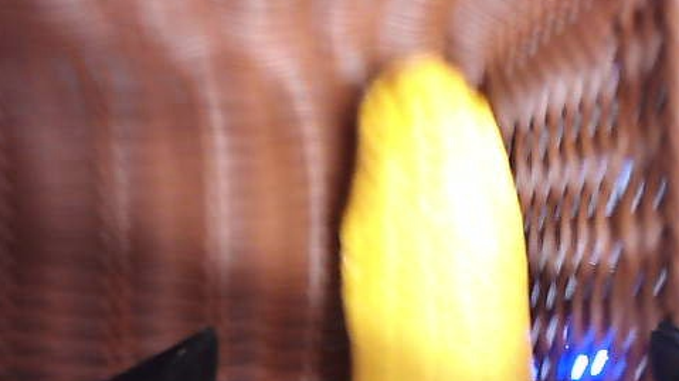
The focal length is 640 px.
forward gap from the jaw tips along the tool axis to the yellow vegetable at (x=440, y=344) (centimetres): 5
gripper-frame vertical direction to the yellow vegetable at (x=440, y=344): down
